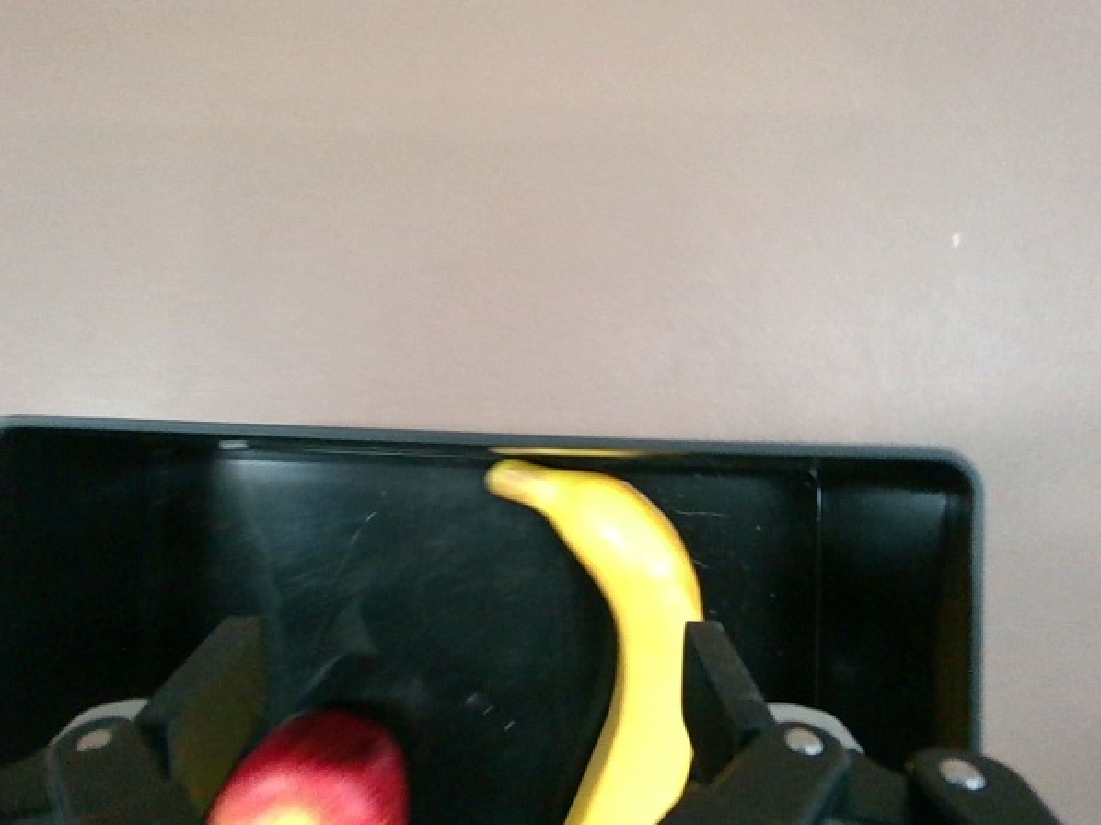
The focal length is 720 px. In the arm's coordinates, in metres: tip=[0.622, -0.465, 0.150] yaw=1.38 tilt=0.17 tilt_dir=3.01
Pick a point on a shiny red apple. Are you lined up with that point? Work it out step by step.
Shiny red apple: pixel (319, 774)
Where the gripper would land: (500, 560)
Gap right in the image ≈ -0.064 m
Gap up in the image ≈ -0.067 m
Image right, in the arm's axes = (cos(yaw), sin(yaw)) = (cos(1.38), sin(1.38)) = (0.190, 0.982)
Image up, in the arm's axes = (-sin(yaw), cos(yaw)) = (-0.982, 0.190)
Move = gap right · image right + gap up · image up = -0.064 · (0.190, 0.982) + (-0.067) · (-0.982, 0.190) = (0.054, -0.076) m
Goal = tip + move = (0.622, -0.465) + (0.054, -0.076) = (0.676, -0.541) m
Distance to move = √(0.054² + (-0.076)²) = 0.093 m
Lined up (within 0.02 m)? 0.093 ≥ 0.02, so no
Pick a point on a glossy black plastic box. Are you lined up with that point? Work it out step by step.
Glossy black plastic box: pixel (126, 549)
Where the gripper would land: (500, 560)
Gap right in the image ≈ -0.157 m
Gap up in the image ≈ 0.009 m
Image right, in the arm's axes = (cos(yaw), sin(yaw)) = (cos(1.38), sin(1.38)) = (0.190, 0.982)
Image up, in the arm's axes = (-sin(yaw), cos(yaw)) = (-0.982, 0.190)
Move = gap right · image right + gap up · image up = -0.157 · (0.190, 0.982) + 0.009 · (-0.982, 0.190) = (-0.039, -0.152) m
Goal = tip + move = (0.622, -0.465) + (-0.039, -0.152) = (0.583, -0.617) m
Distance to move = √((-0.039)² + (-0.152)²) = 0.157 m
Lined up (within 0.02 m)? 0.157 ≥ 0.02, so no
